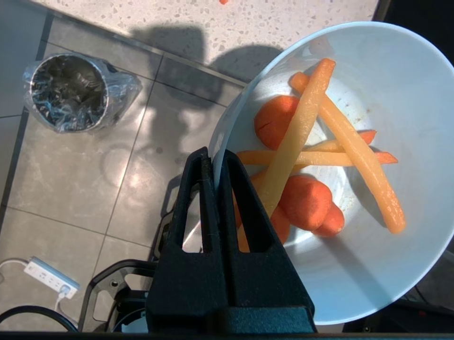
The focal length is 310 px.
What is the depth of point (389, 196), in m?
0.148
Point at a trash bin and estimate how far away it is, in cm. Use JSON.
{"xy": [69, 92], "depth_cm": 80.1}
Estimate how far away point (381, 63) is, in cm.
13.8
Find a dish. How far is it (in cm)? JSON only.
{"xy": [417, 85], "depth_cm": 13.8}
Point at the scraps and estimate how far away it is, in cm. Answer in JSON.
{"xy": [308, 156], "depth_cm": 15.2}
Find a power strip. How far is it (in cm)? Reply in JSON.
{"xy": [50, 280], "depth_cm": 115.3}
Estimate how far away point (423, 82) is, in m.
0.135
